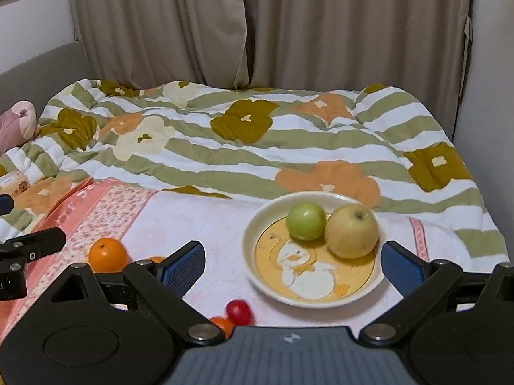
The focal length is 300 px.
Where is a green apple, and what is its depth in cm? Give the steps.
Pixel: (305, 221)
Endpoints: (305, 201), (305, 242)
Size in pixels = 242 - 201 = 41 px
True size: about 5.4 cm
Depth = focal length * true size / size in pixels = 300 * 5.4 / 41 = 39.5 cm
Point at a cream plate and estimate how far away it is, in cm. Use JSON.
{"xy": [253, 248], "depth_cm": 39.5}
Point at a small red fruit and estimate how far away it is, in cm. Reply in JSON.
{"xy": [239, 312], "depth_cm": 30.0}
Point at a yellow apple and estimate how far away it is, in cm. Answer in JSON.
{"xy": [351, 231], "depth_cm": 35.5}
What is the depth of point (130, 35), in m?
1.35
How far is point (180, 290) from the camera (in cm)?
10.2
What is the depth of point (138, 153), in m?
0.94
